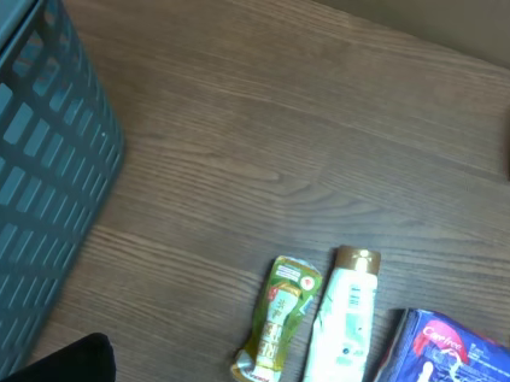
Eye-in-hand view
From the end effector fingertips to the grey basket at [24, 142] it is 10.3 in.
